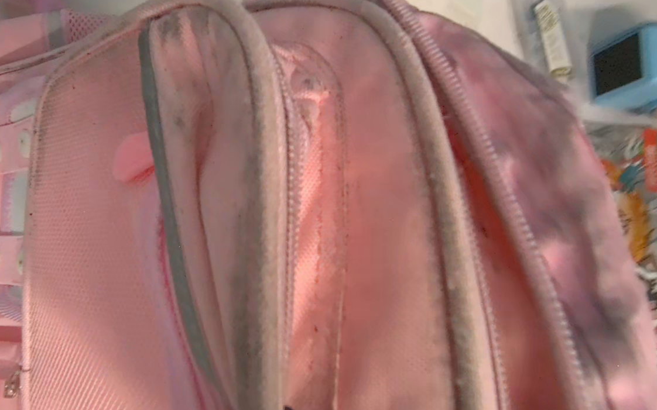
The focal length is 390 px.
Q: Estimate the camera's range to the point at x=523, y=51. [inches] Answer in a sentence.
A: It's roughly 17 inches from the lens.
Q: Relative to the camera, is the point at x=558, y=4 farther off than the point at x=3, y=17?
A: yes
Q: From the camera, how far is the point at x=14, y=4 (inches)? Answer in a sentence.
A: The depth is 12 inches.
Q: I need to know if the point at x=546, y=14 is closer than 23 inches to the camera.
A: yes
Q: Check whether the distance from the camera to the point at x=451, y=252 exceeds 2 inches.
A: yes
